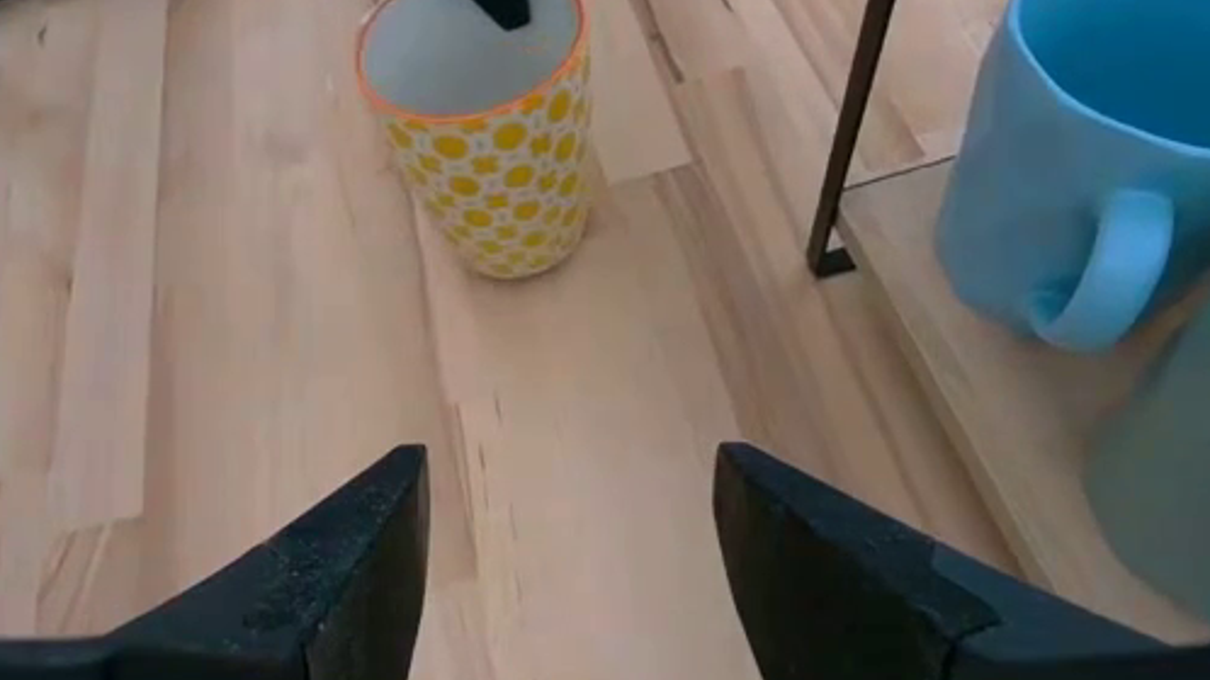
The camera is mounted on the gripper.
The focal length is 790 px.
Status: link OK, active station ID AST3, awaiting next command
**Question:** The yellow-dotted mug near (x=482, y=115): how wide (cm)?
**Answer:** 8.0 centimetres or so.

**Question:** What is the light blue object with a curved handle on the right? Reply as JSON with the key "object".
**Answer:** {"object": "mug"}

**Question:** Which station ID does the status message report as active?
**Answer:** The active station ID is AST3.

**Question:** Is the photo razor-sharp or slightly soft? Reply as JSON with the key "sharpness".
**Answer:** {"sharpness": "slightly soft"}

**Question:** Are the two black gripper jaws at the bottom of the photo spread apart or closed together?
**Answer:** The two black jaws are spread apart.

